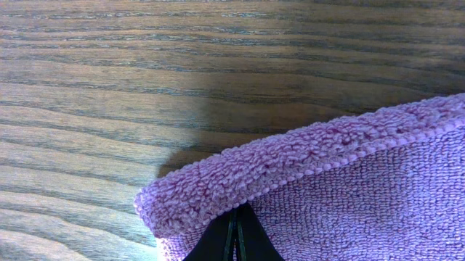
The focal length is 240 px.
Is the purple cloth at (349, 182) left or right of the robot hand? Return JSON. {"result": "right"}
